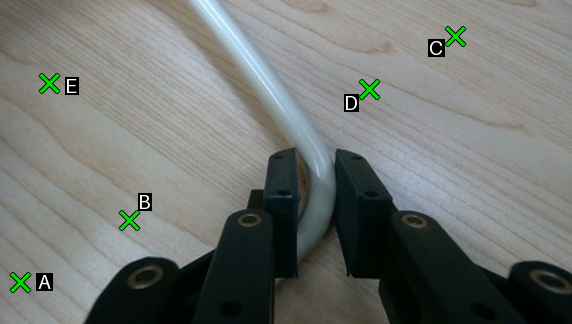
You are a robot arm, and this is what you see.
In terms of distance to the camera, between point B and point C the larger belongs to point C.
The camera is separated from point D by 5 inches.
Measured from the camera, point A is 4 inches away.
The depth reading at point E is 5 inches.
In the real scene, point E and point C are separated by 7 inches, point to point.
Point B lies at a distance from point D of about 4 inches.
